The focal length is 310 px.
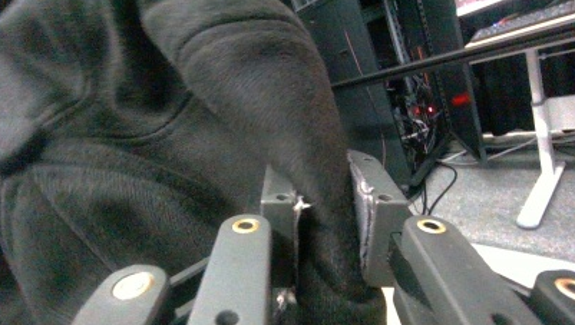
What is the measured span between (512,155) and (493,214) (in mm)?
550

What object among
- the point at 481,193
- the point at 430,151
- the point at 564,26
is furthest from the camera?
the point at 430,151

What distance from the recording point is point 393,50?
6.611 feet

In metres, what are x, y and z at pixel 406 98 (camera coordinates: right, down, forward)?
(0.752, -0.407, 1.963)

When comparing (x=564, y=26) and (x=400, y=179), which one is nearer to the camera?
(x=564, y=26)

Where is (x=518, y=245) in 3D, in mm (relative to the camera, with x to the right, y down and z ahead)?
(882, 318, 1175)

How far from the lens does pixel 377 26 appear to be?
2007mm

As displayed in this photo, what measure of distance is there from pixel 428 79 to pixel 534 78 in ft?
2.373

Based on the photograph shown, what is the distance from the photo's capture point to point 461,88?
1.620 m

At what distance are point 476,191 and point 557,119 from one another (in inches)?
17.90

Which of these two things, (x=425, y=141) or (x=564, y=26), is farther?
(x=425, y=141)

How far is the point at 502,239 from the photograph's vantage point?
4.037 ft

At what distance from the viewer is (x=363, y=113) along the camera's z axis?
172.1 centimetres

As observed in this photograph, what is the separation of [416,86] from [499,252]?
115.8 cm

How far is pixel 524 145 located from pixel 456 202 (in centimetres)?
55.9

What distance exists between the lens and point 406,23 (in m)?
1.893

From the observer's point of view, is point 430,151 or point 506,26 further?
point 430,151

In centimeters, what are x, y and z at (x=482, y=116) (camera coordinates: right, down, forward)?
(117.8, -27.7, 186.7)

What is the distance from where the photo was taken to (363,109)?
5.609 ft

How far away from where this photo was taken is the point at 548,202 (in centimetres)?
130.3

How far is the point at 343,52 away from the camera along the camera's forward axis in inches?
66.23

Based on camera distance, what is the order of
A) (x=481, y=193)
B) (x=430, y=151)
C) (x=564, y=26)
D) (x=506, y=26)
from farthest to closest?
(x=430, y=151) → (x=481, y=193) → (x=506, y=26) → (x=564, y=26)

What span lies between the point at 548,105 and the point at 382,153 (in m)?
0.759
